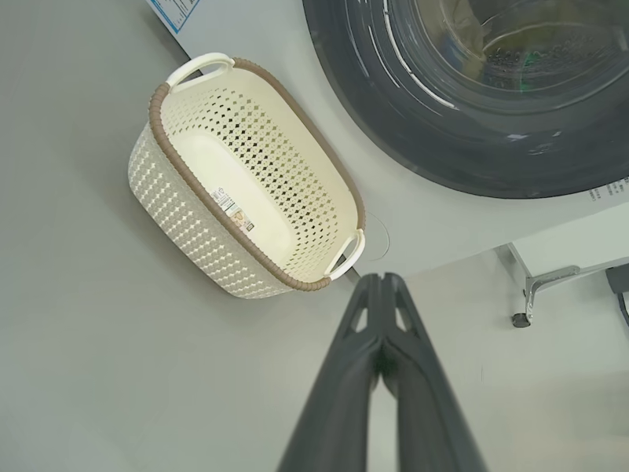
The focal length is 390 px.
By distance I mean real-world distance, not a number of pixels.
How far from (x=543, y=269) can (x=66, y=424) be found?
1.29m

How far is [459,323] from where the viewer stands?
922 millimetres

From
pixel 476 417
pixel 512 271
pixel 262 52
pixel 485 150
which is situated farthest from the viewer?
pixel 512 271

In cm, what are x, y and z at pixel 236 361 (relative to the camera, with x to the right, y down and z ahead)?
(-9.5, 15.8, 50.5)

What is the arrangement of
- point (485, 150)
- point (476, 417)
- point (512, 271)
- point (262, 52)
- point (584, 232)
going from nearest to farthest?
point (485, 150) → point (262, 52) → point (476, 417) → point (584, 232) → point (512, 271)

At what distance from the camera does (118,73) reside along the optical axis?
21.13 inches

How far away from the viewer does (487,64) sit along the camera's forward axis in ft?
1.38

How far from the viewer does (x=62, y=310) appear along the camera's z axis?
1.340 feet

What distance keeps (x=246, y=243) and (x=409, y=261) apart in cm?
29.6

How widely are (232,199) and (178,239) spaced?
0.13 m

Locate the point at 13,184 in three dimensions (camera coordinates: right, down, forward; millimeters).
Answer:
(-294, -51, 419)

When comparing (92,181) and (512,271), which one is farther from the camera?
(512,271)

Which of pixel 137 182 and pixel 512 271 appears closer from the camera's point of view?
pixel 137 182

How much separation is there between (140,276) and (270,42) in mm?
332

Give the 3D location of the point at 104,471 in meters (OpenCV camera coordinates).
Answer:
(-0.190, 0.216, 0.380)

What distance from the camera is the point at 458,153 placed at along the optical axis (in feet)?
1.42

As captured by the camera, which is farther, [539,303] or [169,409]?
[539,303]

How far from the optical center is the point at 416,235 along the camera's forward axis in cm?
56.9

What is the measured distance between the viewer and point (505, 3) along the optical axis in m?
0.39

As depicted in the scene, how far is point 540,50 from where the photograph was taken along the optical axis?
0.38 metres

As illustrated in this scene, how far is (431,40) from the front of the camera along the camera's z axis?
44.0 centimetres

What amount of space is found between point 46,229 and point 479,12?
51.8 cm

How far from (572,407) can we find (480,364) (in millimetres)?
739
